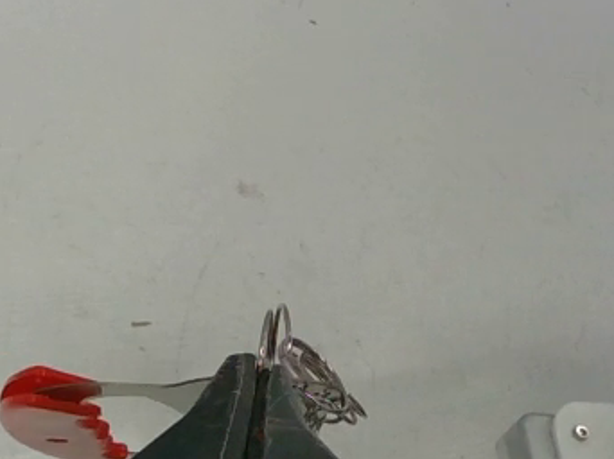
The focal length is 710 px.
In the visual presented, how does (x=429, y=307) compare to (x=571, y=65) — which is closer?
(x=429, y=307)

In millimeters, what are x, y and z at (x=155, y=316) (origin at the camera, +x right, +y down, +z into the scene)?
(-97, 56, 448)

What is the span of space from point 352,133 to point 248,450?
48.8 cm

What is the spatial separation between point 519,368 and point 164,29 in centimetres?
37.4

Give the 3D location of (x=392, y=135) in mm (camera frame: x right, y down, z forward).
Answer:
(68, -74, 579)

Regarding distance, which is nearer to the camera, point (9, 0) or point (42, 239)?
point (42, 239)

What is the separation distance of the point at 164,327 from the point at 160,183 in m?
0.107

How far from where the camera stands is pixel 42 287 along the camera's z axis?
0.435 meters

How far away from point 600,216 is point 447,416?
9.56 inches

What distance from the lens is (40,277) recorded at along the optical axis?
0.439 metres

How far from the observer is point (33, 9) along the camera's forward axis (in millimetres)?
538

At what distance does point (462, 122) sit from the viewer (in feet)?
1.997

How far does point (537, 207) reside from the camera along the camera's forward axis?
588 millimetres

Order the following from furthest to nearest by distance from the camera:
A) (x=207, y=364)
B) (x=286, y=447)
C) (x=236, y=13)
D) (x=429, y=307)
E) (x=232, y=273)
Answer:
(x=236, y=13), (x=429, y=307), (x=232, y=273), (x=207, y=364), (x=286, y=447)

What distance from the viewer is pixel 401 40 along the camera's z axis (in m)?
0.636

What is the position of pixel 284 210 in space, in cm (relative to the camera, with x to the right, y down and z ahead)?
(-1.7, -1.3, 51.5)

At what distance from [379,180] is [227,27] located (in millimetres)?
177

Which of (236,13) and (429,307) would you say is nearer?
(429,307)

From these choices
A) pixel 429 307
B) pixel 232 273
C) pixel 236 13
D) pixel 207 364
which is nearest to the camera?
pixel 207 364

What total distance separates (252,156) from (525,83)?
0.278 meters

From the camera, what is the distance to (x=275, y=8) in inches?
24.04

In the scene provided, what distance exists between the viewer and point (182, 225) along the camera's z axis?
0.486m

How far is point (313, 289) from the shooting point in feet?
1.608
